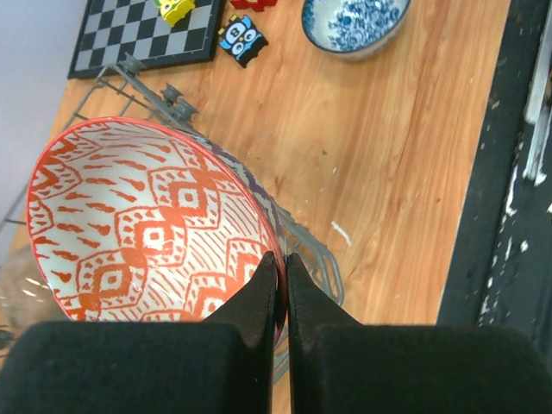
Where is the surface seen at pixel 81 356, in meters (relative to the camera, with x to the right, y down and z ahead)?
(-0.017, 0.013, 0.033)

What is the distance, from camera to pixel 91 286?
17.5 centimetres

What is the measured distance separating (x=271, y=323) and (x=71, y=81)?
0.768 meters

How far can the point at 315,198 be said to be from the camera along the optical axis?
0.421 meters

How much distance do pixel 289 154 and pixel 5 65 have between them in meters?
0.515

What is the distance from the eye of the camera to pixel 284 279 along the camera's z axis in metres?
0.117

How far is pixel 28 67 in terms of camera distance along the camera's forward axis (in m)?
0.643

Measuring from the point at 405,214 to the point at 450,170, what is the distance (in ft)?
0.198

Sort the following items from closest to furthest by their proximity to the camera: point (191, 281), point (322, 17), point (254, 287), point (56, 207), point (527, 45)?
point (254, 287) < point (56, 207) < point (191, 281) < point (527, 45) < point (322, 17)

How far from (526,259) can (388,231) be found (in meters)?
0.121

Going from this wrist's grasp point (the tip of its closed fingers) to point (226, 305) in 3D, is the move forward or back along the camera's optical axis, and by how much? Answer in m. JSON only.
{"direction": "back", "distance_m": 0.062}

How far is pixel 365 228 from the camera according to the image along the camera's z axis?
387mm

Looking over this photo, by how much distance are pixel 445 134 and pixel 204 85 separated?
336mm

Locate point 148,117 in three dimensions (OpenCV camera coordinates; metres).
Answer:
(-0.192, -0.135, 0.568)

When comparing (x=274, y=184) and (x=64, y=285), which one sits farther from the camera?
(x=274, y=184)

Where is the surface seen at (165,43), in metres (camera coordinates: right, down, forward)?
(-0.167, -0.247, 0.566)

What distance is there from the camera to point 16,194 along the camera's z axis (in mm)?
665

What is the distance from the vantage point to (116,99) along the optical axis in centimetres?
62.3

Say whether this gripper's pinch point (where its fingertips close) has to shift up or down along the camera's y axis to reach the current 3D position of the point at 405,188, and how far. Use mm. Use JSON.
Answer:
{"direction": "up", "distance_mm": 39}

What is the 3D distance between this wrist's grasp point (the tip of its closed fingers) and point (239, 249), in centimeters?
3.0

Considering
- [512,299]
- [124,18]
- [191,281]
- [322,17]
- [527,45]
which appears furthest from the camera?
[124,18]

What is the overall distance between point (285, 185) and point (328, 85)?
0.425ft

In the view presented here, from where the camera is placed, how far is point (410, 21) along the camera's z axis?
414 millimetres

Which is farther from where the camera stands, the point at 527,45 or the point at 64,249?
the point at 527,45

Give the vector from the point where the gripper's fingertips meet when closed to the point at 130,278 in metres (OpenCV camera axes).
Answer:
(-0.073, 0.015, 0.032)

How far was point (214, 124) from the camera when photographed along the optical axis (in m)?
0.514

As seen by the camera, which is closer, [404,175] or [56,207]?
[56,207]
